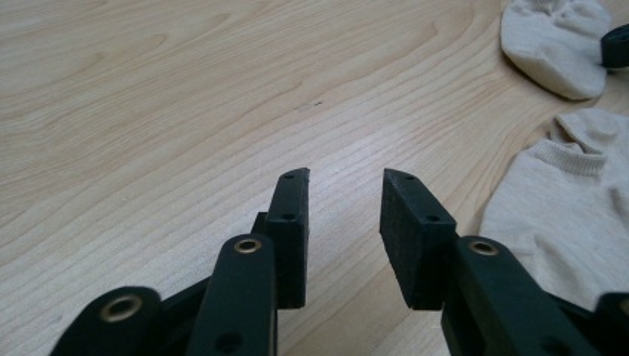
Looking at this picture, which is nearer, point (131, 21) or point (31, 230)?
point (31, 230)

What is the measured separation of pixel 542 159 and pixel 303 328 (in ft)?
0.520

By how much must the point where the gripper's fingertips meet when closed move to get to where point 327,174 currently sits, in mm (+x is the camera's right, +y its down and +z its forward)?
(-3, -10, 56)

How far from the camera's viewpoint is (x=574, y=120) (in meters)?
0.188

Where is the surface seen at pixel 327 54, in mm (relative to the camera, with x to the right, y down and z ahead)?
(9, -88, 227)

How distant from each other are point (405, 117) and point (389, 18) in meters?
0.111

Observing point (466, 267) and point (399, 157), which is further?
point (399, 157)

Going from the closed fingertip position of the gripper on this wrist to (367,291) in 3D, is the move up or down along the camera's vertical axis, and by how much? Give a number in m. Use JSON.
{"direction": "down", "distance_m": 0.041}

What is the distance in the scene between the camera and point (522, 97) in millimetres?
217

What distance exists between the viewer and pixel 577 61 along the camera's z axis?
238mm

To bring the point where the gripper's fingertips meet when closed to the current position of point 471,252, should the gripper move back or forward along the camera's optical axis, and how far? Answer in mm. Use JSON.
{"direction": "back", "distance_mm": 45}

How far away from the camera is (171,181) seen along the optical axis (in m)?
0.160

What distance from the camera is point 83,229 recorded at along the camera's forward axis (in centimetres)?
14.3

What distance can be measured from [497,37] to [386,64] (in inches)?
4.17

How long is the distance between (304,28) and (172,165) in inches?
5.74

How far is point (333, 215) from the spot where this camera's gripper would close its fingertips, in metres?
0.044

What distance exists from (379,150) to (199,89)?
115 millimetres

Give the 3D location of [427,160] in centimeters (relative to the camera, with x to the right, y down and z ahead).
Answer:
(6.3, -1.0, 18.0)

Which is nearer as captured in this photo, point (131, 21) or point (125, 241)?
point (125, 241)

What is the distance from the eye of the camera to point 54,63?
7.88 inches

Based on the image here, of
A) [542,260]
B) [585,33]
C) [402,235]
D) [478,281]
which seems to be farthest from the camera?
[585,33]

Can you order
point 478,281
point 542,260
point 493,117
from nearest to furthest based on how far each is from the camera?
point 478,281 → point 542,260 → point 493,117

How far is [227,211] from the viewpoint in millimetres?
153

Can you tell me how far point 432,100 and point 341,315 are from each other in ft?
0.481

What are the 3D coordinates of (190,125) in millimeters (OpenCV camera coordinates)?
(-70, -30, 181)

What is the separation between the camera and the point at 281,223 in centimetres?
7.4

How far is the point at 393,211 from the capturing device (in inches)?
3.68
